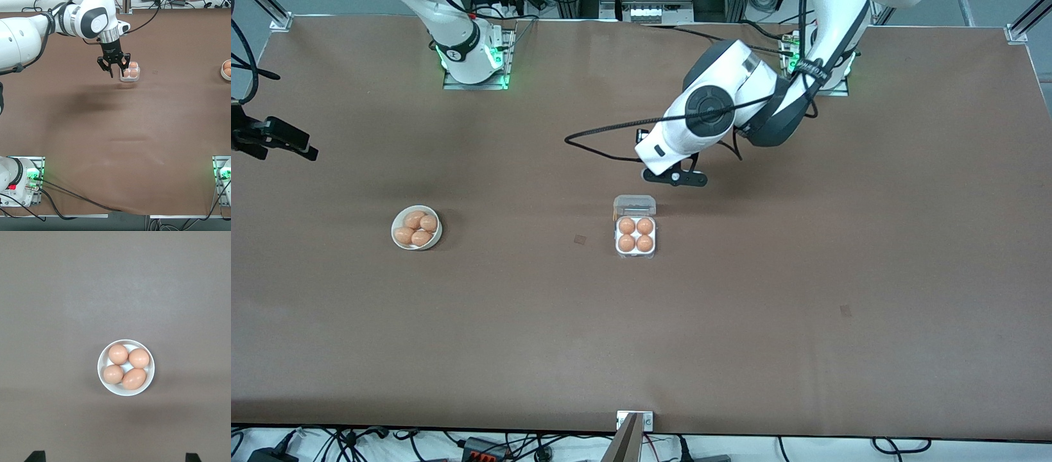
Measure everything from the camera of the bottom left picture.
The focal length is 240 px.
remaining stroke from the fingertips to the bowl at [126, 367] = 357 mm
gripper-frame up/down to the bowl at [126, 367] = up 25 mm
